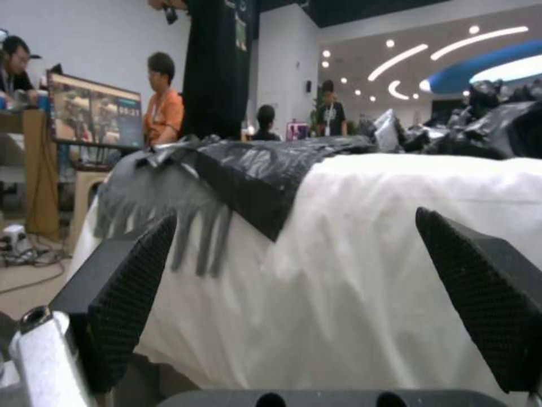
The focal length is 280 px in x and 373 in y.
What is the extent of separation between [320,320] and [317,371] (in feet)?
0.154

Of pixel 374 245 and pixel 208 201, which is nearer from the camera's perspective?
pixel 374 245

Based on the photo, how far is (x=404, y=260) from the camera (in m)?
0.296

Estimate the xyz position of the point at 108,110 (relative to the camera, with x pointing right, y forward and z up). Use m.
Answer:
(-1.039, 1.748, 0.435)

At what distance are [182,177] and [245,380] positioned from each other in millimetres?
276

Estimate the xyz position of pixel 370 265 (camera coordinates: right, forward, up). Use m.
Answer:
(0.112, 0.312, -0.055)

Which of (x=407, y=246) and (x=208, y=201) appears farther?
(x=208, y=201)

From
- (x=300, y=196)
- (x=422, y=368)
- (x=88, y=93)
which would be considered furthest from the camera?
(x=88, y=93)

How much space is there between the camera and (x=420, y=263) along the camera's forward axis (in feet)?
0.943

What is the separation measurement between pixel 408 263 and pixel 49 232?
238.7cm

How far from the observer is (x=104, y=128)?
5.693ft

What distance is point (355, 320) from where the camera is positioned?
313 mm

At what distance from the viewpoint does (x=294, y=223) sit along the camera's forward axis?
369 millimetres

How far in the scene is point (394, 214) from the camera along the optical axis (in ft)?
1.013

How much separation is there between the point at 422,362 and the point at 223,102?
1.081 metres

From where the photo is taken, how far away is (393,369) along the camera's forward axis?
11.34 inches

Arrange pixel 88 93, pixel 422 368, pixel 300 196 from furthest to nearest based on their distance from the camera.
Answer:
pixel 88 93 → pixel 300 196 → pixel 422 368

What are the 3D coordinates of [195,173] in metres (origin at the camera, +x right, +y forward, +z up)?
(-0.135, 0.485, 0.037)

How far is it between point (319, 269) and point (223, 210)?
17.7cm

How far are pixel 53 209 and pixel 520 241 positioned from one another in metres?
2.431

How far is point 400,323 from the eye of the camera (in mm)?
290

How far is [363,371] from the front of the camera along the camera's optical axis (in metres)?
0.305

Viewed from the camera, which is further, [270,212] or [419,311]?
[270,212]
